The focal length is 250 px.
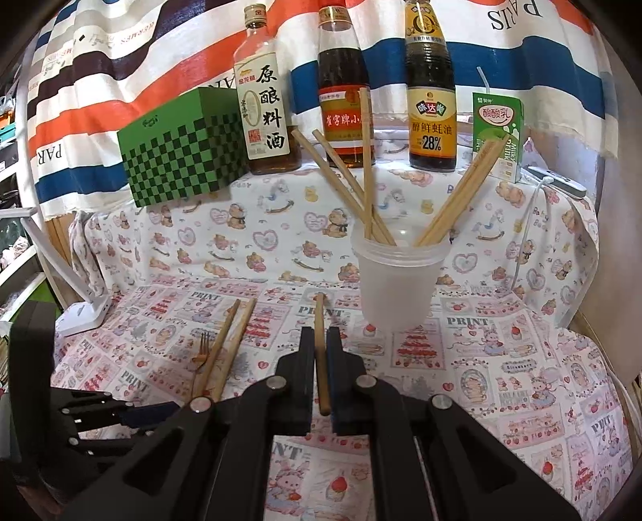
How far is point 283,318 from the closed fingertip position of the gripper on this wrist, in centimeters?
15.8

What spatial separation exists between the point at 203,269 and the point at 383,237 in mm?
282

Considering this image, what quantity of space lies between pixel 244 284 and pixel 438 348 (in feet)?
0.885

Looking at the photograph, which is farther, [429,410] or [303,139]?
[303,139]

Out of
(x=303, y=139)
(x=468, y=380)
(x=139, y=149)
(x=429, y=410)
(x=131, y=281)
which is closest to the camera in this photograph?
(x=429, y=410)

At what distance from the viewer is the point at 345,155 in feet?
0.862

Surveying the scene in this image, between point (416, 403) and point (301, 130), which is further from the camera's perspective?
point (301, 130)

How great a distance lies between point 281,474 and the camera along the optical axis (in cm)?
13.0

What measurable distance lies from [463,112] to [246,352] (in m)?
0.402

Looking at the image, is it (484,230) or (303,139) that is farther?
(484,230)

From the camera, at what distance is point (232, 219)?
306 mm

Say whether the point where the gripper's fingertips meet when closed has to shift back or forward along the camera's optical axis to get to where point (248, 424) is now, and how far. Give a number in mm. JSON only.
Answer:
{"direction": "back", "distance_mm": 73}

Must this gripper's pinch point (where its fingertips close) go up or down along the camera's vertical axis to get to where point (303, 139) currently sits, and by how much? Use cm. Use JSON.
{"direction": "up", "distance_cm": 16.4}

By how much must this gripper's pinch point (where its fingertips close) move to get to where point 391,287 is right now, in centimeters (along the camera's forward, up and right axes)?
(8.2, 2.2, 6.2)

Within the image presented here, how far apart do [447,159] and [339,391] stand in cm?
26.4

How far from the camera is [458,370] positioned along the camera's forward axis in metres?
0.189

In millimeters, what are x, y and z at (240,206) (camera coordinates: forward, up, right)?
(294, 81, -99)

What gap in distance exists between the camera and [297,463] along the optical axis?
0.453 ft

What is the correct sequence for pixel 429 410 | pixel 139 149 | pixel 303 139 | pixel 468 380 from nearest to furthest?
pixel 429 410
pixel 468 380
pixel 303 139
pixel 139 149

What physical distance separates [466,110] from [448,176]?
123 mm

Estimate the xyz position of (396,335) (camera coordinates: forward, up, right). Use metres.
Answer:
(0.240, -0.067, 0.080)

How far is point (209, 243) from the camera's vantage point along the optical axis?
33.4 centimetres

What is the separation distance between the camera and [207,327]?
27.4 centimetres

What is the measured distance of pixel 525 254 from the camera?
0.808ft

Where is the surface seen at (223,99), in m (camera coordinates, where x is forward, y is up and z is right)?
(0.234, 0.214, -0.119)

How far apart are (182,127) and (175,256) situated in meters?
0.219

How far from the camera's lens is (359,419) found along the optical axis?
0.212 ft
